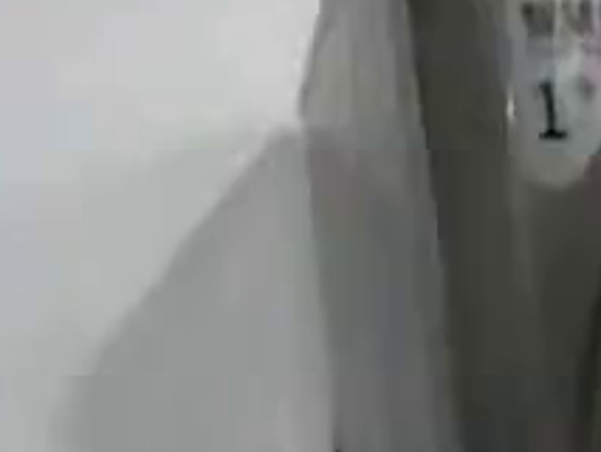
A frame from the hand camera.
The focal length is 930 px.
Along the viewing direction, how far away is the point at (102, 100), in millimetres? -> It's 1391 millimetres away.
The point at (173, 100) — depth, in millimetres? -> 1399 millimetres.
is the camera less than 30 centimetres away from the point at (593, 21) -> No.
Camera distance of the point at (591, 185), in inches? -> I'd estimate 21.4 inches.
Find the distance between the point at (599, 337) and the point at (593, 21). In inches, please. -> Close to 7.6 inches.
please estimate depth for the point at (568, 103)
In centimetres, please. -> The depth is 55.0 centimetres.
